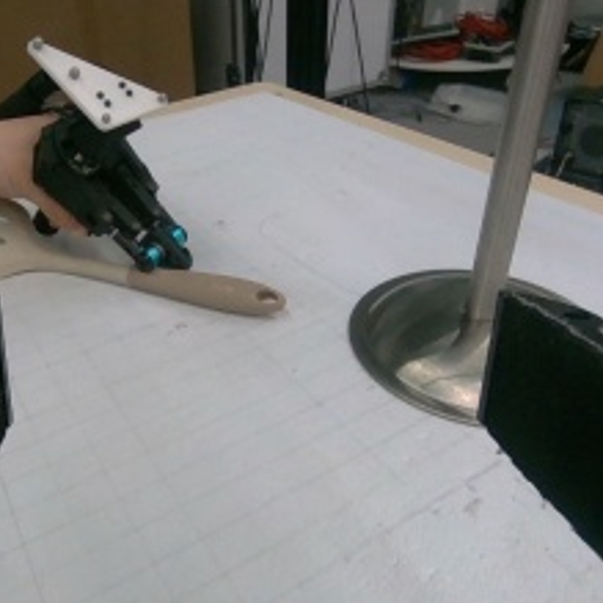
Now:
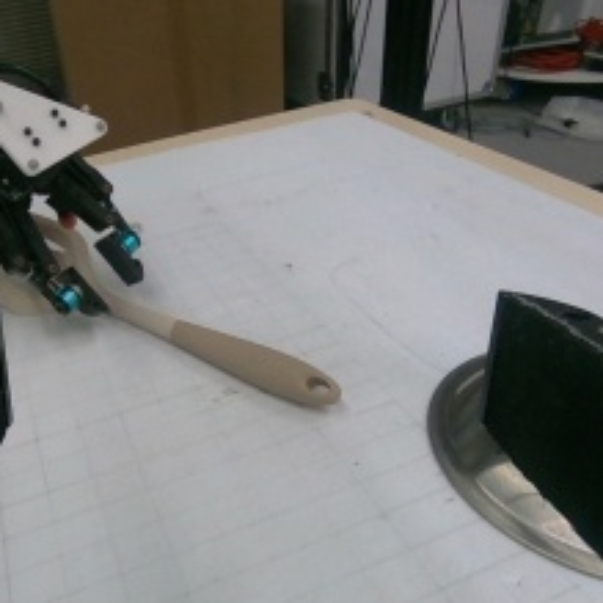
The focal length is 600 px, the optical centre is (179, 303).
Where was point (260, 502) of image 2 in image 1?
[217, 405]
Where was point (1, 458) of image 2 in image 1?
out of view
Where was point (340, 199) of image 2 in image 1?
[260, 166]
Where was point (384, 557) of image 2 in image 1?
[322, 433]
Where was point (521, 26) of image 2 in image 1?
[408, 19]
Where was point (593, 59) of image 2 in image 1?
[472, 49]
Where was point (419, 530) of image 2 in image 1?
[348, 410]
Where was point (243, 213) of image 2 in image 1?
[174, 182]
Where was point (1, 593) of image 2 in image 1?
out of view
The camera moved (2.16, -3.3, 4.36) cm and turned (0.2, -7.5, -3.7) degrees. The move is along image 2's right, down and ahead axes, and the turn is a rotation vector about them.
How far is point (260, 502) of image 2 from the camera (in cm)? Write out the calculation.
In image 1: (217, 405)
Lens distortion: small
Without the rotation = (217, 405) rotated by (-0.2, 7.5, 3.7) degrees = (290, 414)
Disparity in y = 414 - 502 = -88 px
Pixels from centre = 414 - 303 = 111 px
Depth = (focal length * move down - pixels from centre * move ahead) / disparity = (600 * (-3.3) - 111 * 4.36) / (-88) = (-1980 - 483.96) / (-88) = -2463.96 / (-88) = 28.0 cm
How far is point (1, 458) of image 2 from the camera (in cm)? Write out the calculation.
In image 1: out of view, so can't triangulate
Depth by eye ≈ 32.3 cm
